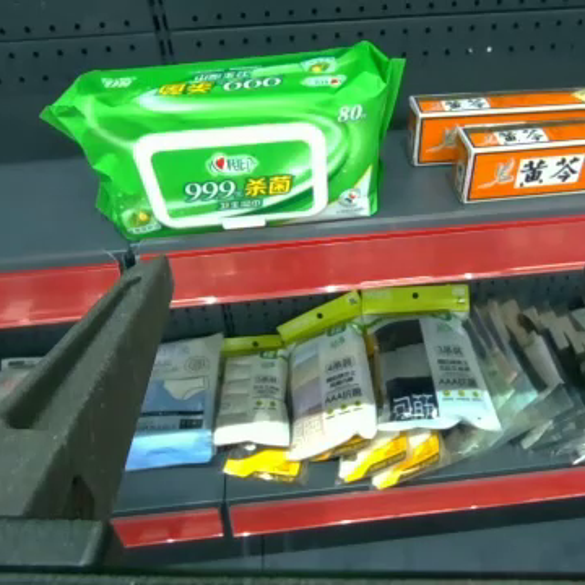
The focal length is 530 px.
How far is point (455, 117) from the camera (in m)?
0.411
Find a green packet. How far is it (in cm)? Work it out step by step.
Location: (231, 143)
Edges: (88, 159), (387, 126)
Span in pixels = sqrt((387 - 88)^2 + (159 - 126)^2) = 301 px
Physical span ≈ 18.8 cm
Distance = focal length * physical span / span in pixels = 530 * 18.8 / 301 = 33.1 cm
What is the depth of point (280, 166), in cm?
33.3
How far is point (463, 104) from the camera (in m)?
0.421
